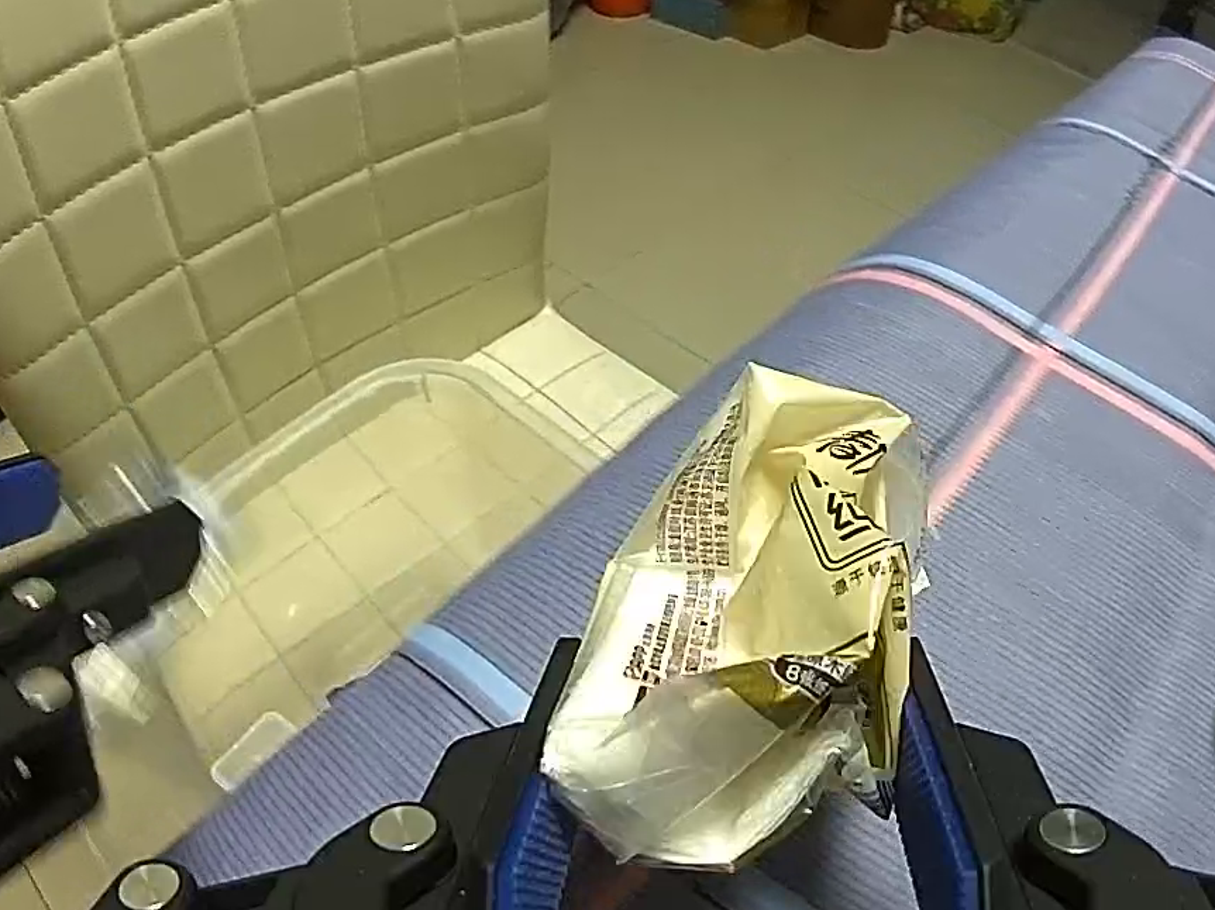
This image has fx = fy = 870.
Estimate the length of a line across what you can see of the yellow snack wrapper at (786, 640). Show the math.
True span ~ 4.0 cm
Opposite edges: (604, 576), (907, 684)
Apparent span = sqrt((907 - 604)**2 + (684 - 576)**2) = 322 px
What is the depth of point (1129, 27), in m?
2.737
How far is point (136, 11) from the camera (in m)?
0.295
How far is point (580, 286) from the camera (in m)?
1.404
